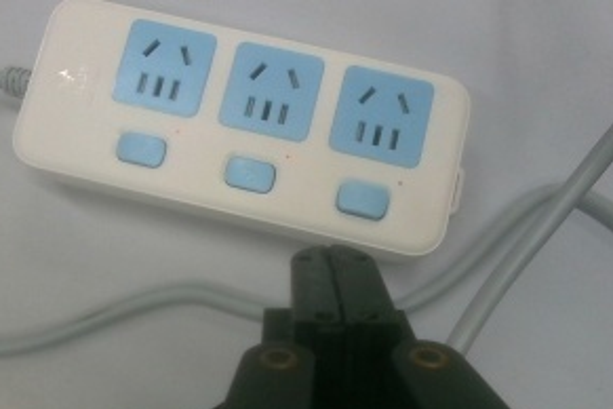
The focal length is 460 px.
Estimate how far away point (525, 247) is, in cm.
14.6
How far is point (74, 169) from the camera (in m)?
0.170
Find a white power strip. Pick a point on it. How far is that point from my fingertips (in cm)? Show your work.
Where the fingertips would meet: pixel (324, 279), depth ≈ 11.2 cm
White power strip: pixel (243, 135), depth ≈ 16.9 cm
Ahead = object depth - fingertip depth = 16.9 - 11.2 = 5.7 cm
Right of the fingertips ≈ -2.5 cm
Down from the fingertips ≈ -5.0 cm
Straight-line distance = √(ahead² + right² + down²) = √(5.7² + (-2.5)² + (-5.0)²) = 8.0 cm
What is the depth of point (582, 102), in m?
0.200
